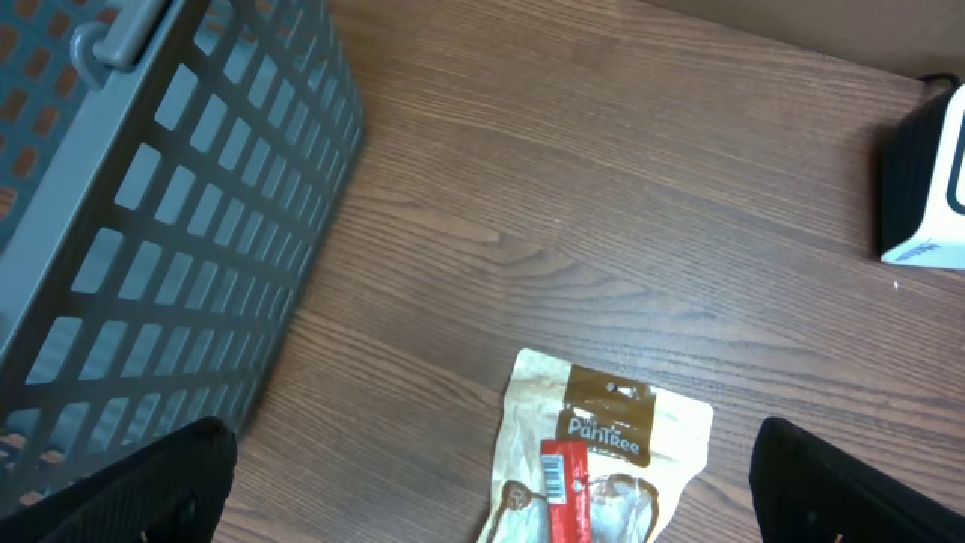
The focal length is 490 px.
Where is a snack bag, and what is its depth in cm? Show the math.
Position in the image: (600, 444)
Opposite edges: (496, 444), (688, 480)
Size in pixels = √((688 - 496)² + (480 - 444)²) = 195 px
Actual size ≈ 14.5 cm
Distance from the camera = focal length × actual size / size in pixels = 490 × 14.5 / 195 = 36.4 cm
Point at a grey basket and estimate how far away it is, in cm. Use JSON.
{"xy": [159, 255], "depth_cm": 21.6}
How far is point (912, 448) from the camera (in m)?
0.366
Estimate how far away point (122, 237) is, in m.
0.188
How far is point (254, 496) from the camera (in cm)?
39.4
